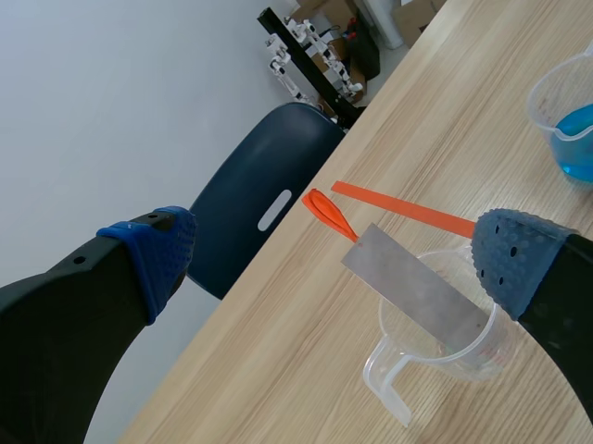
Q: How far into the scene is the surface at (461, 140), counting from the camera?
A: Roughly 47.3 cm from the viewpoint.
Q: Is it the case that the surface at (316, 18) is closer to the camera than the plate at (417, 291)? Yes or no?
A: no
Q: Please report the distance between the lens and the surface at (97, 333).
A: I'd estimate 7.9 cm.
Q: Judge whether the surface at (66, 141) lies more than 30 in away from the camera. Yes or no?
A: yes
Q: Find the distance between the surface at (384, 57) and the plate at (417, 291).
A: Somewhere around 252.2 cm.
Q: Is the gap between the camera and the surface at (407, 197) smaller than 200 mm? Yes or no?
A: no
